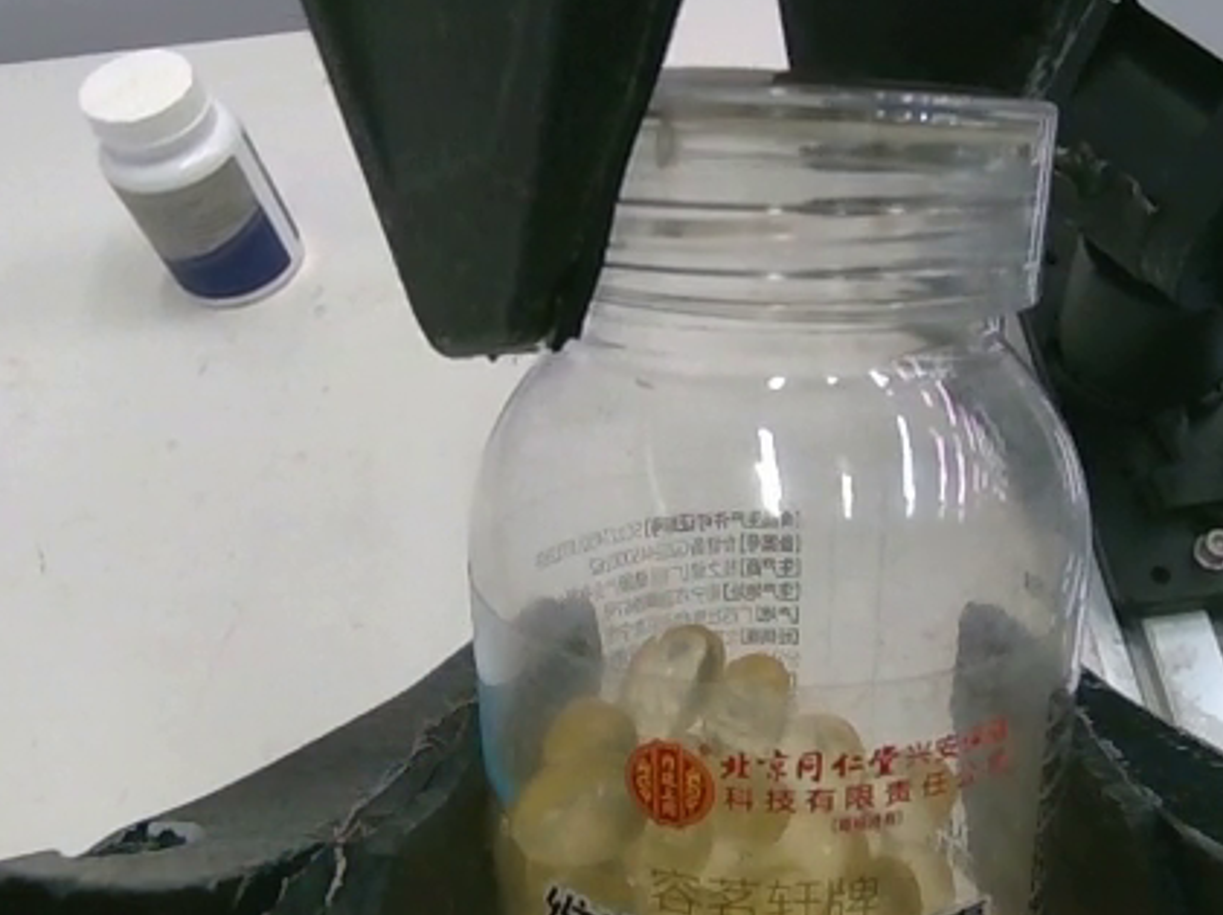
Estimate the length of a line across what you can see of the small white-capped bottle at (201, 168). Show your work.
Real span ≈ 5.0 cm
Endpoints: (131, 216), (247, 138)
Apparent span = √((247 - 131)² + (216 - 138)²) = 140 px
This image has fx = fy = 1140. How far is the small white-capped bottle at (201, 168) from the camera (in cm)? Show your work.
Depth = focal length · real span / apparent span = 1140 · 5.0 / 140 = 40.7 cm
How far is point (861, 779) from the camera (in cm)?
7.9
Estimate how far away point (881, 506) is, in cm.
7.8
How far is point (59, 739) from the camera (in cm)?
35.4
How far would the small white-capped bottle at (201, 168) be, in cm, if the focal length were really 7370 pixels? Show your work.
Depth = focal length · real span / apparent span = 7370 · 5.0 / 140 = 263.2 cm
